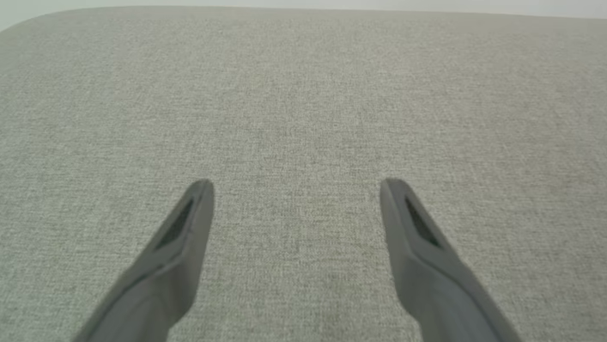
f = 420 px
Camera-to-surface at (296, 125) range? (Unit: mm) Answer: 238
Camera-to-surface at (245, 25) range? (Unit: mm) Answer: 362
Camera-to-surface at (303, 84) range? (Unit: mm) Answer: 270
